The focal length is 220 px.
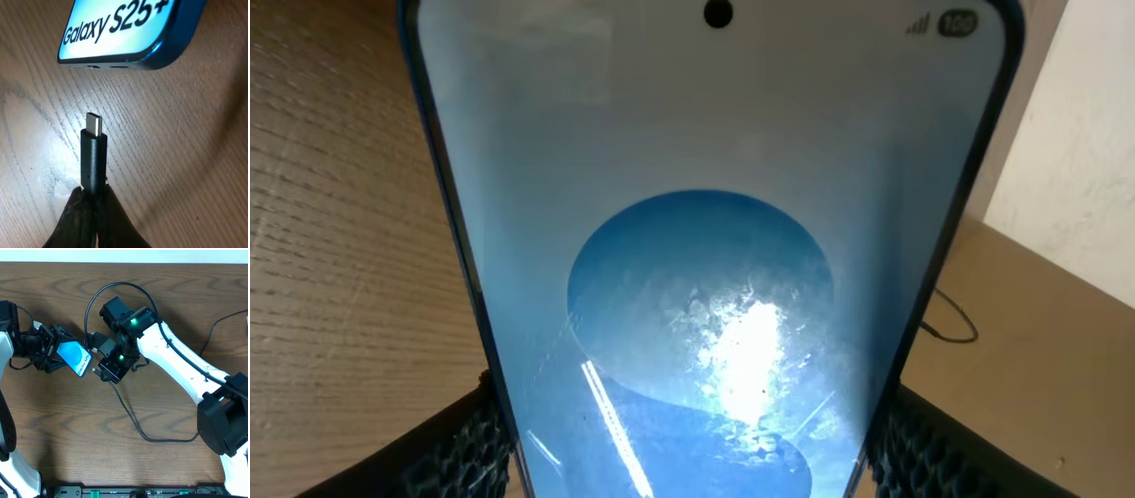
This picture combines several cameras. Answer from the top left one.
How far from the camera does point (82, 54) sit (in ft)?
0.276

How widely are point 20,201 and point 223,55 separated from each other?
250 millimetres

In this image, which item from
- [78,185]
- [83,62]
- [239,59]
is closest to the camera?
[83,62]

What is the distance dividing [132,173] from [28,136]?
0.116m

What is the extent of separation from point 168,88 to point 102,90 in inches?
2.13

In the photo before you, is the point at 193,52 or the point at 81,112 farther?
the point at 81,112

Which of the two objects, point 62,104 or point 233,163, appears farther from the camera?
point 62,104

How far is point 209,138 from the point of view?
0.181 m

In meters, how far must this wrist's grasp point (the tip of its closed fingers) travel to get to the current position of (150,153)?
0.109

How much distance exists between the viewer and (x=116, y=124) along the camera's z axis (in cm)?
19.8

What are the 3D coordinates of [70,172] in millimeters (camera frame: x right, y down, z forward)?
(-54, 49, 221)

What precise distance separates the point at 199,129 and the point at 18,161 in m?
0.189

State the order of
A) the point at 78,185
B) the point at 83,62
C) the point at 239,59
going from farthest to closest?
the point at 78,185
the point at 239,59
the point at 83,62

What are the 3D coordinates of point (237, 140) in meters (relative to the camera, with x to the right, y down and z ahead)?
(0.080, 0.012, 0.176)

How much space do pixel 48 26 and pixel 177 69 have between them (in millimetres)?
121

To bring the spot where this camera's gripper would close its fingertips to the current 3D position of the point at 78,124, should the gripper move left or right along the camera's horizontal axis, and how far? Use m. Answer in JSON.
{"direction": "left", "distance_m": 0.027}

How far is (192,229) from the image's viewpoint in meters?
0.198

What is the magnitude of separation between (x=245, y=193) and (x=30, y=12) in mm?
238

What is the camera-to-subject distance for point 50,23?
197 millimetres

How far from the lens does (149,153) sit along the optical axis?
195mm

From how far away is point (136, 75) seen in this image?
0.186m

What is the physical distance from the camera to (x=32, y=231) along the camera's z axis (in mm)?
252

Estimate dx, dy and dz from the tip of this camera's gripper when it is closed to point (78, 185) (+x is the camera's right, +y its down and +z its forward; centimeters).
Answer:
(-2.9, 2.7, 12.8)

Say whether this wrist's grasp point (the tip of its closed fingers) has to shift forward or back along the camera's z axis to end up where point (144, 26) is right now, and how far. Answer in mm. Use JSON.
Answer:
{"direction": "back", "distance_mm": 36}

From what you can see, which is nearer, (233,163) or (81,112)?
(233,163)

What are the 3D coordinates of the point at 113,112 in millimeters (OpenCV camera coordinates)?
(-9, -10, 197)

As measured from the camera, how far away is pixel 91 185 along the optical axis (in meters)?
0.086
